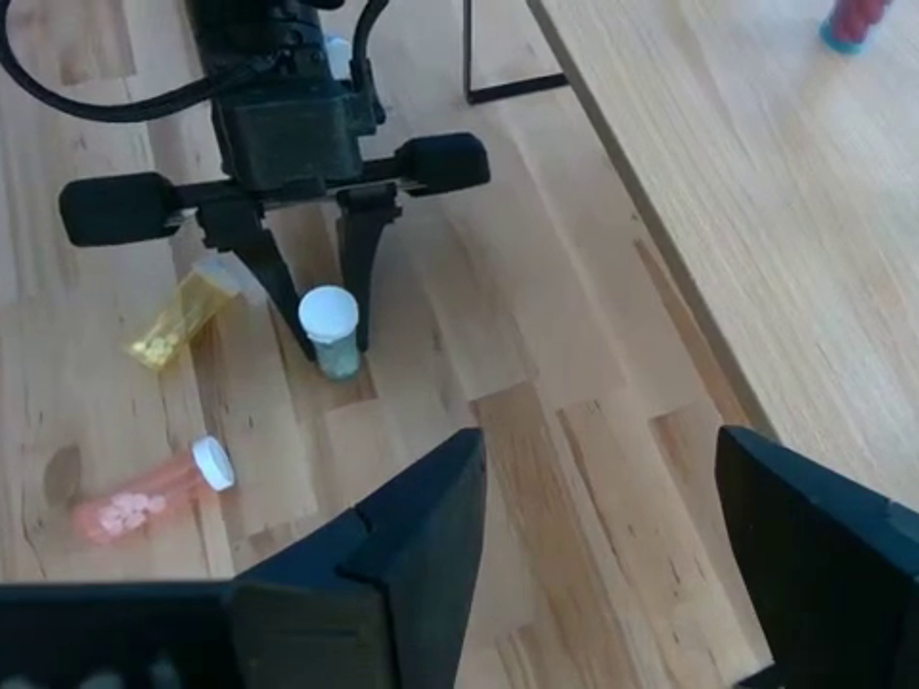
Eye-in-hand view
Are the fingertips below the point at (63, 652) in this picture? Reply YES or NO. NO
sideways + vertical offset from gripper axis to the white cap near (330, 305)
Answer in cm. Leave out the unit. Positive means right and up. -11.4, -2.8
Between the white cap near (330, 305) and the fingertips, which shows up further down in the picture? the fingertips
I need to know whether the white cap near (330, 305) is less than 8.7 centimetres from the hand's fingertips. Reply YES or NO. NO
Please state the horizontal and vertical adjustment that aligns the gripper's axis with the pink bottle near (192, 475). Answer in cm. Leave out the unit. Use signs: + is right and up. -18.9, -11.2
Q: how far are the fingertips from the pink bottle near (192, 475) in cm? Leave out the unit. 27.5
